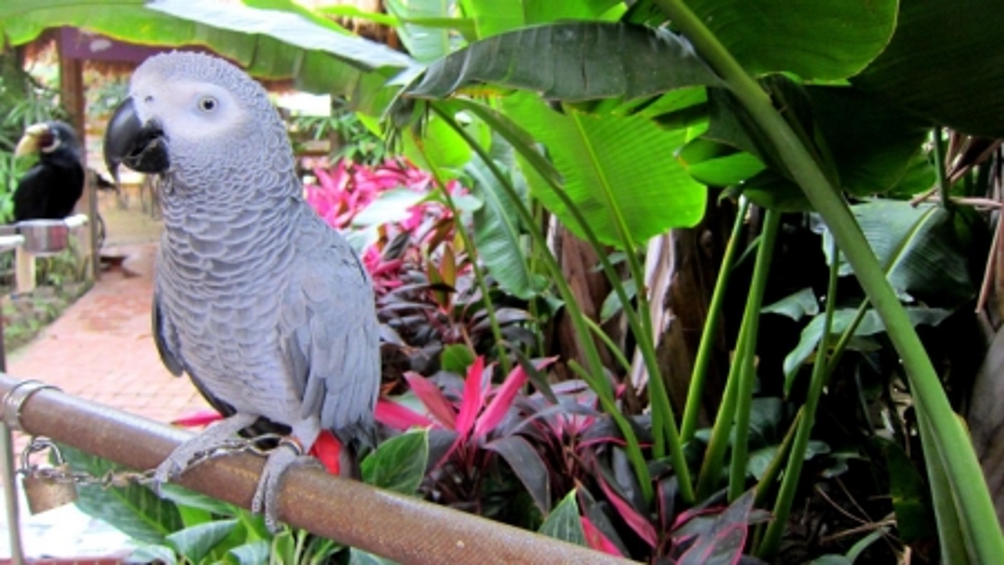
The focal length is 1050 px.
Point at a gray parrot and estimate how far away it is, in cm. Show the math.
Pixel: (248, 266)
Endpoints: (172, 56), (275, 525)
Size in the image = sqrt((275 - 172)^2 + (525 - 56)^2) = 480 px
Physical size: about 25.8 cm
Distance = focal length * physical size / size in the image = 1050 * 25.8 / 480 = 56.4 cm
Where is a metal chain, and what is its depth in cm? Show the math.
Pixel: (132, 474)
Endpoints: (18, 472), (284, 436)
Size in the image = sqrt((284 - 18)^2 + (472 - 436)^2) = 268 px
Physical size: about 15.3 cm
Distance = focal length * physical size / size in the image = 1050 * 15.3 / 268 = 59.9 cm
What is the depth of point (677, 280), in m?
0.82
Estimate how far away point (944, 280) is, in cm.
66.8
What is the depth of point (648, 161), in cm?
71.2
